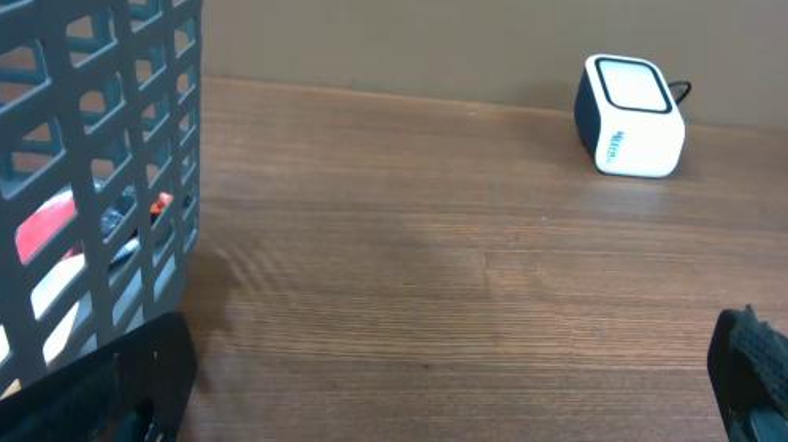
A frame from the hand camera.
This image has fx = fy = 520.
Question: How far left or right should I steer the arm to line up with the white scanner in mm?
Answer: right 173

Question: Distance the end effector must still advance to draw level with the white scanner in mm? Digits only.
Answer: 391

